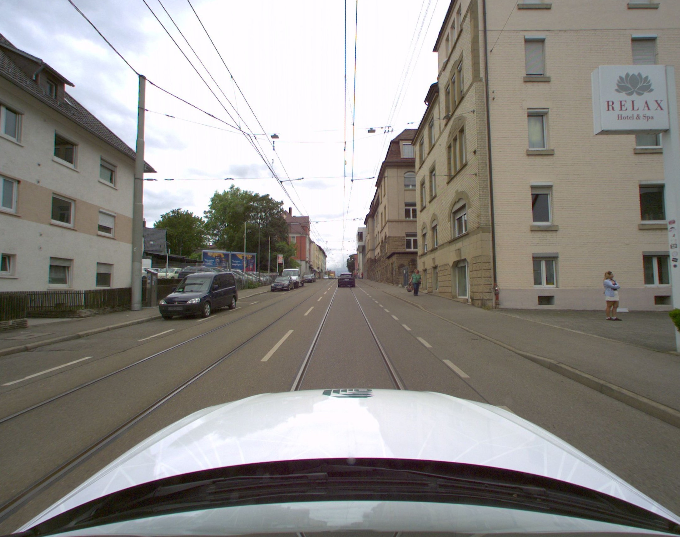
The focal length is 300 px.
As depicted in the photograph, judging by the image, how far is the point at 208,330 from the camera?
8.69 meters

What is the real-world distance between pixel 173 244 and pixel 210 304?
63039mm

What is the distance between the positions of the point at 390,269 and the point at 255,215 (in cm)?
2505

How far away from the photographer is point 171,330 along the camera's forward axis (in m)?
8.77

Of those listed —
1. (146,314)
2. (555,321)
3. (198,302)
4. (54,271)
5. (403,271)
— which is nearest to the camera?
(555,321)

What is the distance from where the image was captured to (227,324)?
31.8 ft

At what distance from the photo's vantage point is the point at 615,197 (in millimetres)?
12691

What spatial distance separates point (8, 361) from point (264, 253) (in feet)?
142

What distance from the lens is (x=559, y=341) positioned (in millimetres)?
6390

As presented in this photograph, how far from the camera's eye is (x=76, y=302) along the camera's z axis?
10.8 metres

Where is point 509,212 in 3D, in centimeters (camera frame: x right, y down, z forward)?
(717, -232, 1274)

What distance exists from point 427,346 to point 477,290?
7.69m

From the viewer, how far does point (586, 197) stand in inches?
501

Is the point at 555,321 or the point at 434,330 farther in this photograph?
the point at 555,321

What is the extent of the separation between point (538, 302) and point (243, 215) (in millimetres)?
44111

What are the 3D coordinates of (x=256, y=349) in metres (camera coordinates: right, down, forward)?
(-1.75, 1.68, 6.36)

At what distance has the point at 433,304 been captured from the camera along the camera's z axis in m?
14.0

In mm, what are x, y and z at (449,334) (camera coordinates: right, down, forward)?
(2805, 1674, 7696)

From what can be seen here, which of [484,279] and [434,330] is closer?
[434,330]

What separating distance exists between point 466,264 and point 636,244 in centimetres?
667

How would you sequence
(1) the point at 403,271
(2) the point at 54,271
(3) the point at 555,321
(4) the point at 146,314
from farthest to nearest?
(1) the point at 403,271 > (2) the point at 54,271 > (4) the point at 146,314 > (3) the point at 555,321

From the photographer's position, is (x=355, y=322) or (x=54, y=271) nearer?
(x=355, y=322)

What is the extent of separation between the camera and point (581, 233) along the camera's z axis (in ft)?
41.4
